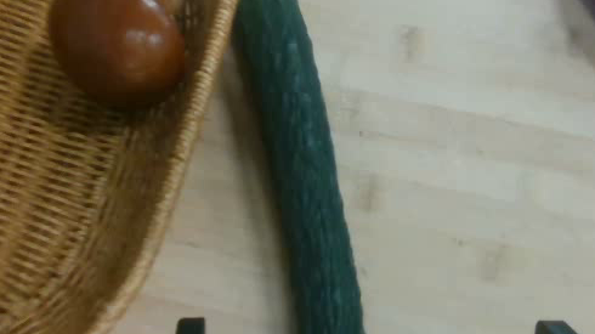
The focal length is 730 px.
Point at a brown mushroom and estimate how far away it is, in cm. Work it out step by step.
Location: (117, 39)
Endpoints: (51, 38), (183, 38)
Apparent size = 183 − 51 = 132 px
Real size ≈ 6.8 cm
Distance = focal length × real size / apparent size = 730 × 6.8 / 132 = 37.6 cm
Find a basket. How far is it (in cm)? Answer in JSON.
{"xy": [39, 193], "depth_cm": 39.6}
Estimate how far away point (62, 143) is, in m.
0.405
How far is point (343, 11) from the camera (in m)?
0.440
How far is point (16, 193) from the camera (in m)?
0.397
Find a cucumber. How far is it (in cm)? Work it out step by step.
Location: (273, 44)
Endpoints: (278, 202), (339, 190)
Apparent size = √((339 − 278)² + (202 − 190)²) = 62 px
Real size ≈ 3.2 cm
Distance = focal length × real size / apparent size = 730 × 3.2 / 62 = 37.7 cm
